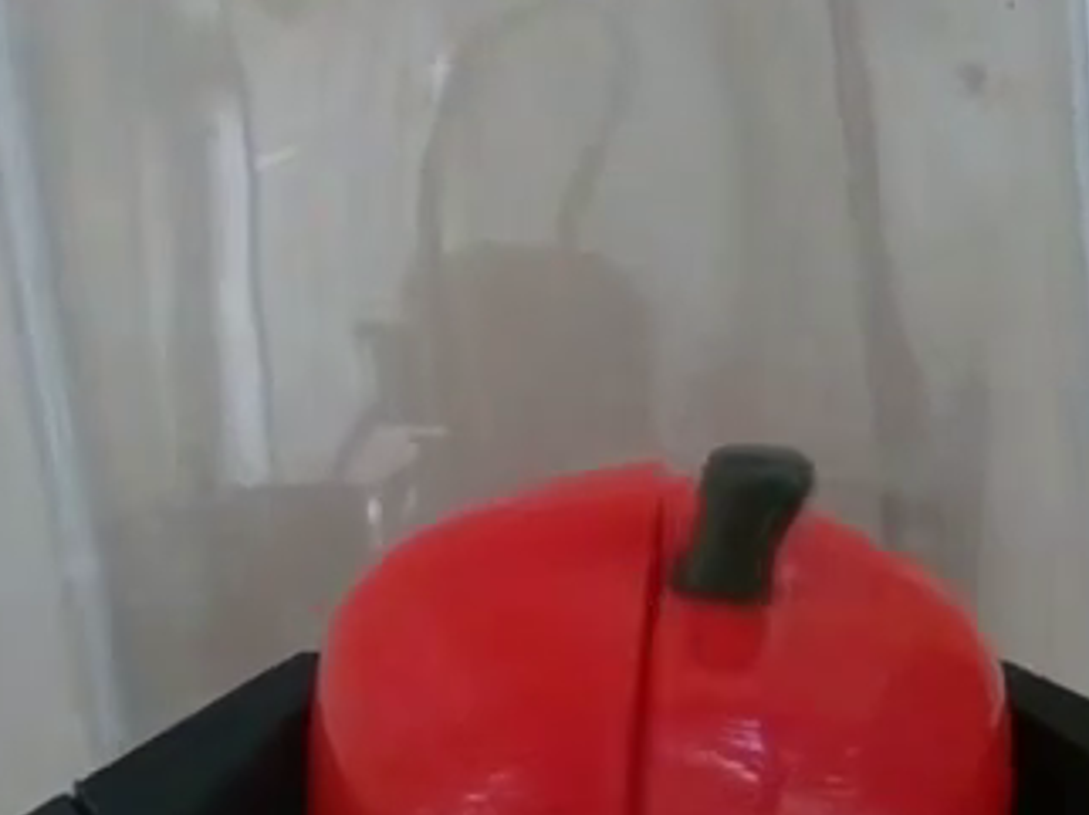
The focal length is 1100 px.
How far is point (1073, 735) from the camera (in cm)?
8.6
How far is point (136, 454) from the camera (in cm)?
11.9
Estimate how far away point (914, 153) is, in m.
0.12
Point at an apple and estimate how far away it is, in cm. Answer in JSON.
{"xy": [654, 789], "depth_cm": 7.3}
